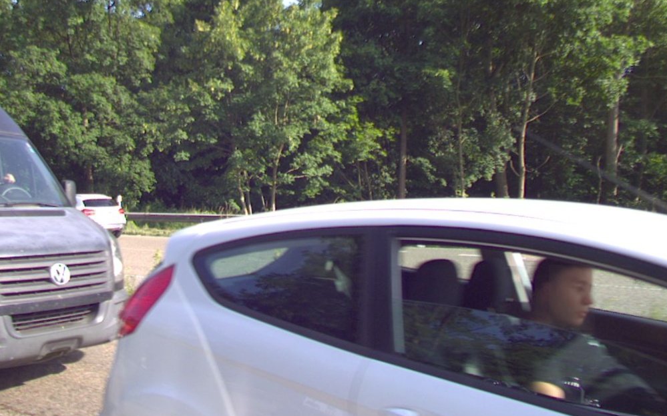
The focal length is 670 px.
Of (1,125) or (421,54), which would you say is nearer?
(1,125)

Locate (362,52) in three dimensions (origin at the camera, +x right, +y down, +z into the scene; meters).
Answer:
(1.27, -7.11, 31.84)

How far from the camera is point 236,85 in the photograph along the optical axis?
27087mm

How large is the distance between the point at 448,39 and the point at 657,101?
22.4m

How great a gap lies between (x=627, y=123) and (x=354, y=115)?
61.5 feet

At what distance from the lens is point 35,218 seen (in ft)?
15.8

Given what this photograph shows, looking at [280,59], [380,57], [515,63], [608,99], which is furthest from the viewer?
[608,99]

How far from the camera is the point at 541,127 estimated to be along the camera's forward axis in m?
45.1

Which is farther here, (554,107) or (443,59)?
(554,107)

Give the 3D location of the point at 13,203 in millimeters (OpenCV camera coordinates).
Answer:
(-2623, -31, 5125)

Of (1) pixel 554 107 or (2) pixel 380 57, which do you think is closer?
(2) pixel 380 57

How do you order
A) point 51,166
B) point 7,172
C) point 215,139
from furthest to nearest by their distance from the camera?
point 215,139, point 51,166, point 7,172

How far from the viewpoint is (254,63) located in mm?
27771

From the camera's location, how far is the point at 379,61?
105 feet

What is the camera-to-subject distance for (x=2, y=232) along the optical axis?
448 cm

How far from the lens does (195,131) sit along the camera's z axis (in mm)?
25978

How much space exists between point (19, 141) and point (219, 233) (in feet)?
12.8

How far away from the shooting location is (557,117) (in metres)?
45.2

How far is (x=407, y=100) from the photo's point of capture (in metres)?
35.7

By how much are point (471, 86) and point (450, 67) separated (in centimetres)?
211

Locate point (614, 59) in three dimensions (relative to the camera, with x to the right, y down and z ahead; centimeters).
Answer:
(1239, -660, 3285)

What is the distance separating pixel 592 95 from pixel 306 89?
22597 mm

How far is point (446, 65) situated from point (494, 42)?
2.53 meters
